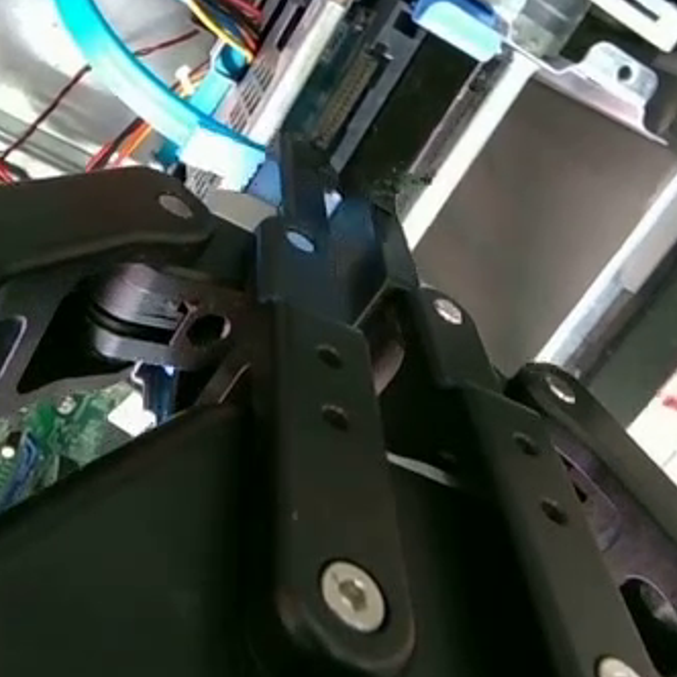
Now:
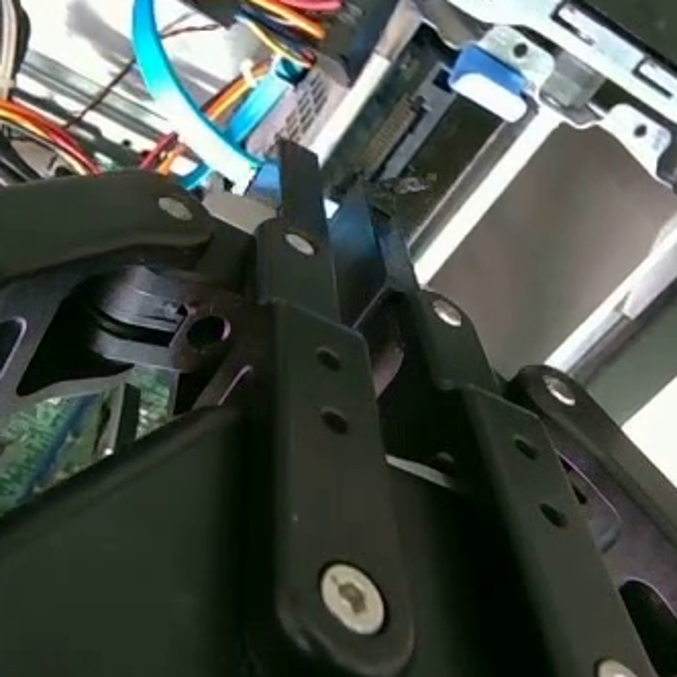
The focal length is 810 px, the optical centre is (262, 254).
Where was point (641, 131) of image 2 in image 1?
[624, 74]
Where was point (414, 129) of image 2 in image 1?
[377, 82]
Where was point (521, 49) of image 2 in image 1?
out of view
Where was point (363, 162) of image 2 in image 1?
[321, 128]
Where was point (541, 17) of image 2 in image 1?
out of view
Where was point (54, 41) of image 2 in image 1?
out of view
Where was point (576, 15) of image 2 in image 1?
out of view
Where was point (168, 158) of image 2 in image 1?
hidden
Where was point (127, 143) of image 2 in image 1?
hidden
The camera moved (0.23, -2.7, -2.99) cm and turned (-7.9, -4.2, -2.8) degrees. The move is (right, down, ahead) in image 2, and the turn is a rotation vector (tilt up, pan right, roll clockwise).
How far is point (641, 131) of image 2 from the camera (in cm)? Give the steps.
In image 1: (624, 74)
Lens distortion: small
Corrected for the turn = (624, 74) rotated by (7.9, 4.2, 2.8) degrees = (727, -36)
Shift in y = -36 - 131 = -167 px
Pixels from centre = -36 - 254 = -290 px
Depth = (focal length × move down - pixels from centre × move ahead) / shift = (810 × (-2.7) - (-290) × (-2.99)) / (-167) = (-2187 - 867.1) / (-167) = -3054.1 / (-167) = 18.3 cm
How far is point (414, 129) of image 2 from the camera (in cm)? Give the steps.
In image 1: (377, 82)
Lens distortion: small
Corrected for the turn = (377, 82) rotated by (7.9, 4.2, 2.8) degrees = (456, -35)
Shift in y = -35 - 129 = -164 px
Pixels from centre = -35 - 254 = -289 px
Depth = (focal length × move down - pixels from centre × move ahead) / shift = (810 × (-2.7) - (-289) × (-2.99)) / (-164) = (-2187 - 864.11) / (-164) = -3051.11 / (-164) = 18.6 cm
